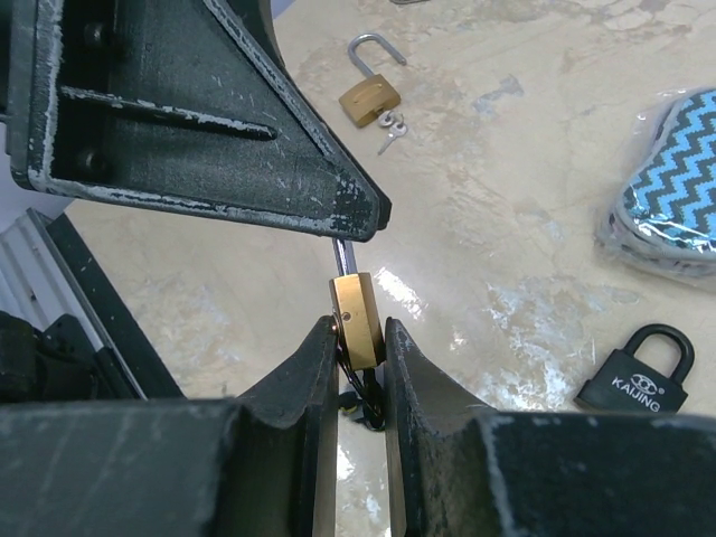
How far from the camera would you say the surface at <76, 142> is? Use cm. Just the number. 10.6
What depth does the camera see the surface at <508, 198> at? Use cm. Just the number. 40.8
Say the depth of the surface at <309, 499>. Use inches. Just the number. 2.4
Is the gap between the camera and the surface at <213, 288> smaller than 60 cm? Yep.
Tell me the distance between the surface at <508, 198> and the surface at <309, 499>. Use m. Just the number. 0.388
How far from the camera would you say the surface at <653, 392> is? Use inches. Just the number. 11.6
